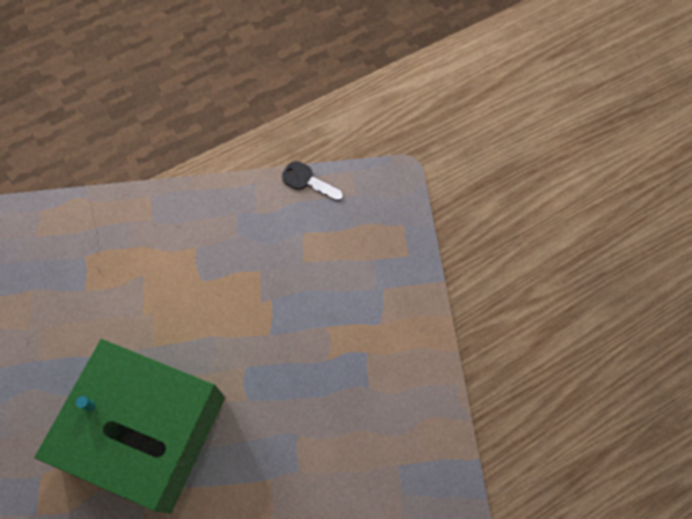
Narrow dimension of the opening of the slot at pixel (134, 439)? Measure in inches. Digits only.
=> 0.4
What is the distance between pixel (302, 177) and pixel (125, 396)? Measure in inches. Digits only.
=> 7.4
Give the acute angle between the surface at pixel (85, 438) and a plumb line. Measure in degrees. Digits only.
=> 90
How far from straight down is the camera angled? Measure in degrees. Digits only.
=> 23
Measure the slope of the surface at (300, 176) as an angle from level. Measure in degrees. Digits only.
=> 0
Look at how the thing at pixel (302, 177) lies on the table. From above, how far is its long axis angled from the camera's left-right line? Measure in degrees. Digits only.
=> 30
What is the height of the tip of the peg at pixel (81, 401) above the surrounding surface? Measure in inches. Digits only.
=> 0.5
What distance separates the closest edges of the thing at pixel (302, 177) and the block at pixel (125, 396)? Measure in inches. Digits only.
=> 5.9
